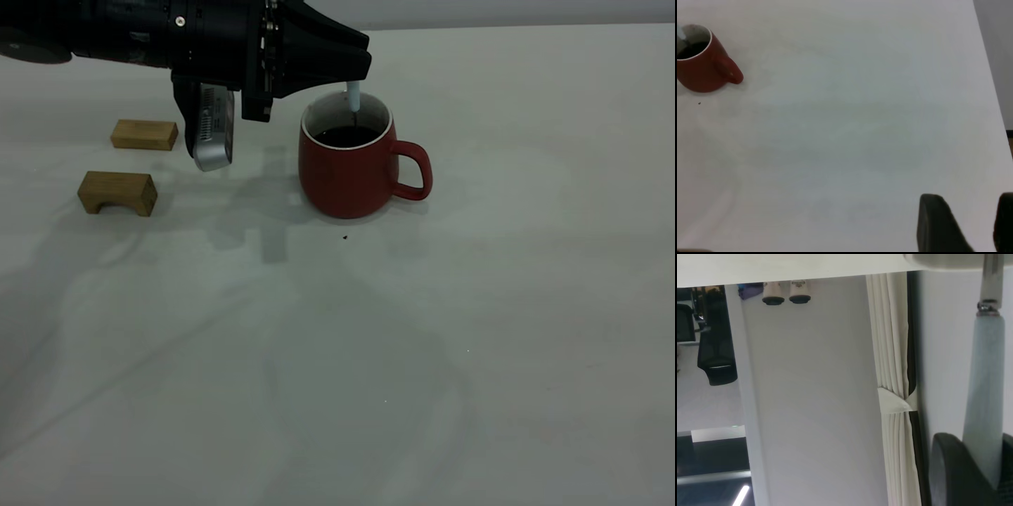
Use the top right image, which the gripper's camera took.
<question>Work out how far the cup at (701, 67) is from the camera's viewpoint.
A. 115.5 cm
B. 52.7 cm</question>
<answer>B.</answer>
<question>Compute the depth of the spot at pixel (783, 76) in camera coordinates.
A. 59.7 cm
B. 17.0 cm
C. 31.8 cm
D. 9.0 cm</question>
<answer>A.</answer>
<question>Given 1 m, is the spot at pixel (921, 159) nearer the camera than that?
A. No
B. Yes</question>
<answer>B.</answer>
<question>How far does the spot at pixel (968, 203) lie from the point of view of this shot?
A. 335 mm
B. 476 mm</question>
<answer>B.</answer>
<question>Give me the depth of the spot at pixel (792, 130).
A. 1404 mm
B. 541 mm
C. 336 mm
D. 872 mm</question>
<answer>B.</answer>
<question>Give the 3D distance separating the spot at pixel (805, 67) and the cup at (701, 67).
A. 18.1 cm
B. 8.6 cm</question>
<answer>A.</answer>
